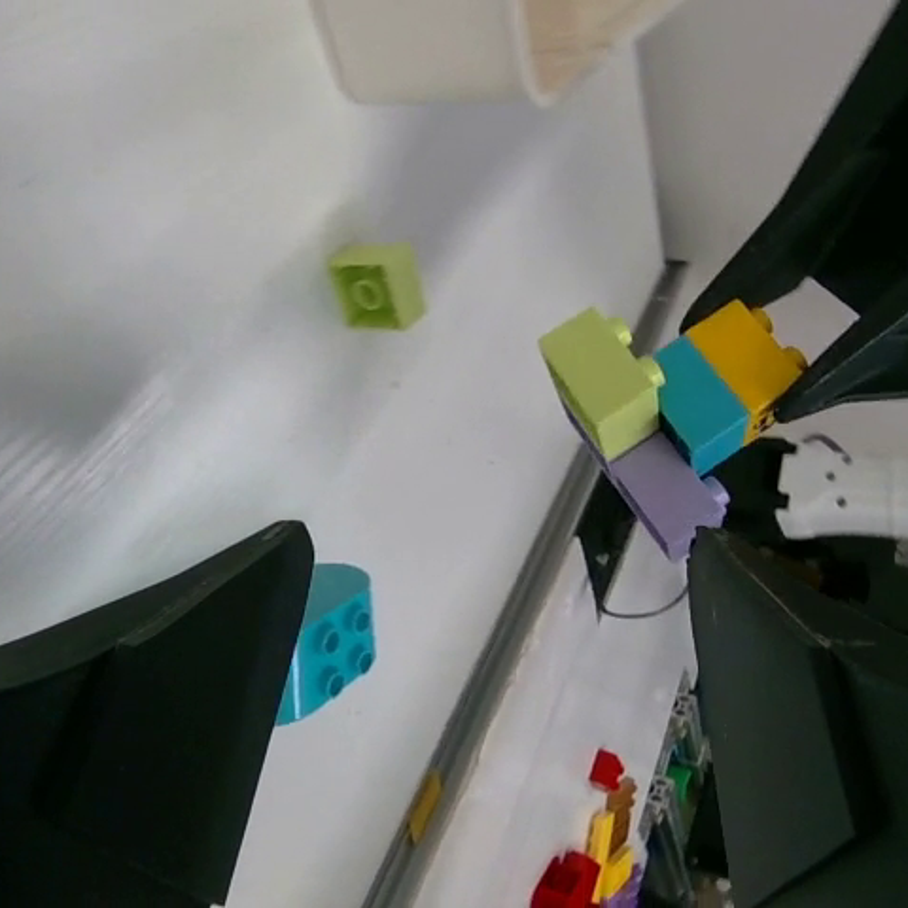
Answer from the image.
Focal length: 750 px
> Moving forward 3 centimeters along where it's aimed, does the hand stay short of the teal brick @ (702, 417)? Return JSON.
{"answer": true}
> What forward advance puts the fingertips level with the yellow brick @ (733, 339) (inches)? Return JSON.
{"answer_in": 3.2}
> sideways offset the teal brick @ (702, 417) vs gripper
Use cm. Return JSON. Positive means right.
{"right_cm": 5.8}
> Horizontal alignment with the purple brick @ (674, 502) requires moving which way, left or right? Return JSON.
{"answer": "right"}
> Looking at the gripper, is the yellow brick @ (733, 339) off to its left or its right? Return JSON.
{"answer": "right"}
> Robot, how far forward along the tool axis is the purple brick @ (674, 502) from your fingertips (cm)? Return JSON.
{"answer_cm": 4.8}
